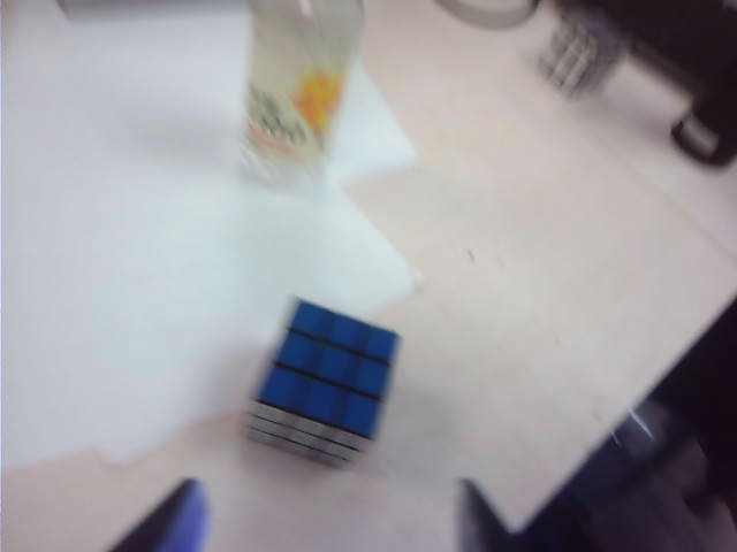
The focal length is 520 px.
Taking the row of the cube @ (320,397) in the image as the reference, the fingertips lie below it.
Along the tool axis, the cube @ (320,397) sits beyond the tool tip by 11.4 cm.
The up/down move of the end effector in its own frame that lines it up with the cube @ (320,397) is 8.1 cm down.
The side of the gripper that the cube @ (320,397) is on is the left.
